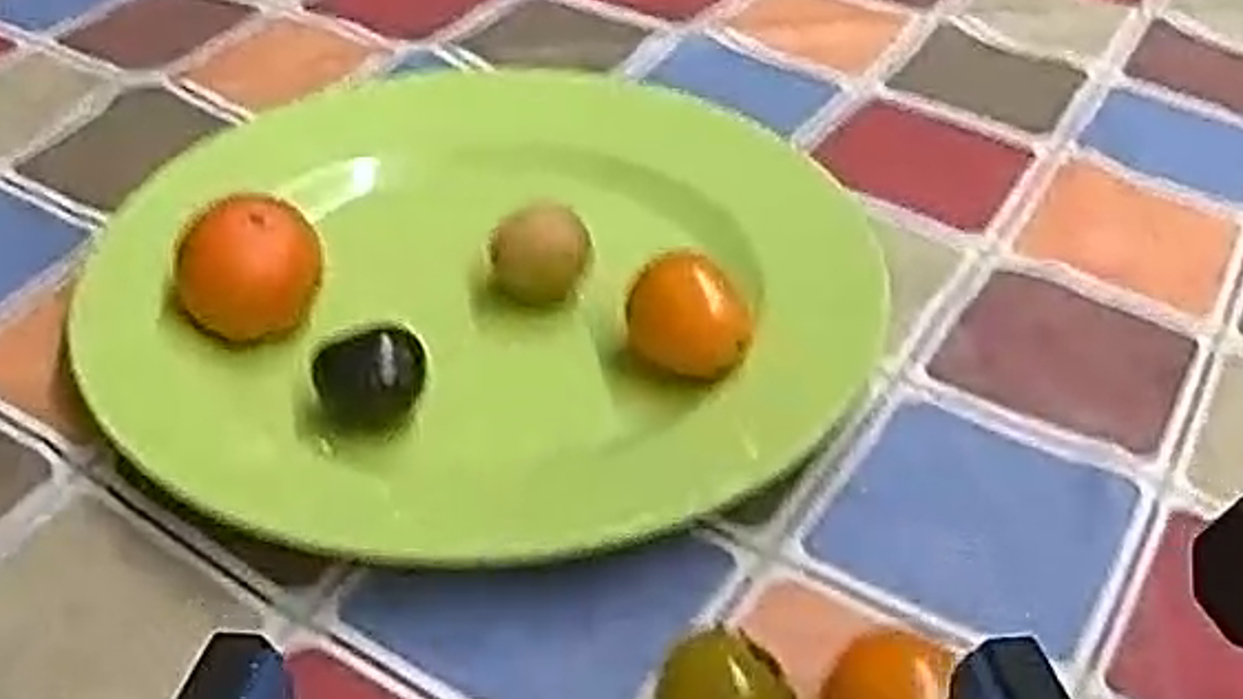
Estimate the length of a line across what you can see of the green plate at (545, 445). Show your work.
True size ~ 21.6 cm
Edges: (69, 318), (885, 318)
Size in pixels = 885 - 69 = 816 px
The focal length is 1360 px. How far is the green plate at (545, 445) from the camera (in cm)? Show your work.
Depth = focal length * true size / size in pixels = 1360 * 21.6 / 816 = 36.0 cm
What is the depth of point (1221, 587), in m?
0.146
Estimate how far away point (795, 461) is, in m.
0.306
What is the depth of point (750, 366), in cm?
34.4
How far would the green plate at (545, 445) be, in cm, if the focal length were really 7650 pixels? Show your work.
Depth = focal length * true size / size in pixels = 7650 * 21.6 / 816 = 202.5 cm
